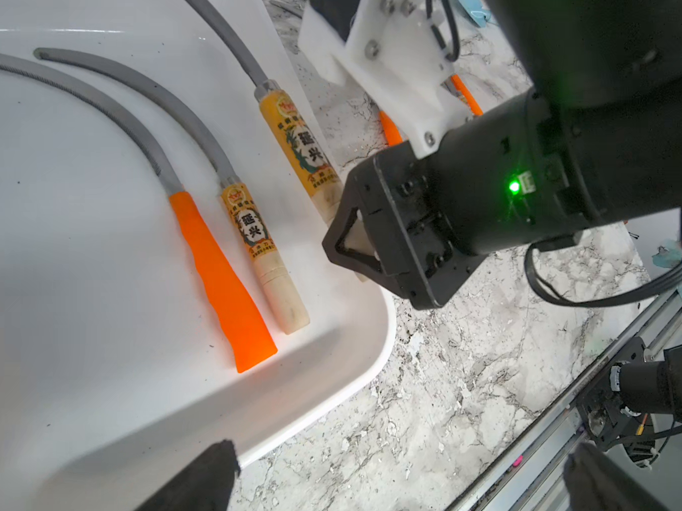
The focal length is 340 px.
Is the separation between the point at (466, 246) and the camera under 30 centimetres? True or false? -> true
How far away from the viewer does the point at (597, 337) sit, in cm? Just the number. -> 45.1
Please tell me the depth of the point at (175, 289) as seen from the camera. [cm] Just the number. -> 28.7
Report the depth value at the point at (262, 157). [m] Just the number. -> 0.347
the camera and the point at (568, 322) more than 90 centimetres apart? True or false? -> false
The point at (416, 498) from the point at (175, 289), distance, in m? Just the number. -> 0.272
